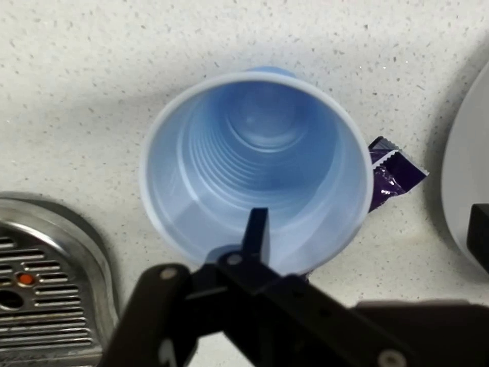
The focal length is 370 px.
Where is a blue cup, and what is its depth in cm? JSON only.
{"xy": [256, 146], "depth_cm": 26.1}
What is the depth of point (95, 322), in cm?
28.4
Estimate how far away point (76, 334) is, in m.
0.29
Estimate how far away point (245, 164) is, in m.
0.24
